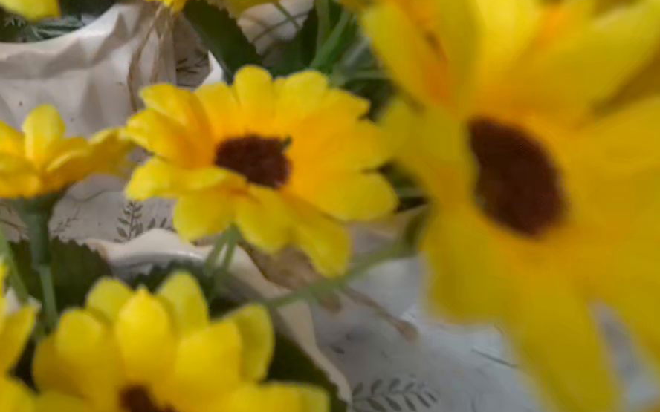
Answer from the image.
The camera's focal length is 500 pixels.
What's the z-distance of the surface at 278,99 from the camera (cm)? 8.5
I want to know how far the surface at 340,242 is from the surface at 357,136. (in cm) 1.6
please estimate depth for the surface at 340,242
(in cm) 7.1
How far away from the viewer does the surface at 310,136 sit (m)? 0.081
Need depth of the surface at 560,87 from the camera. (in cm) 5.8
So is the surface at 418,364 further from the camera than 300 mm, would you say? no
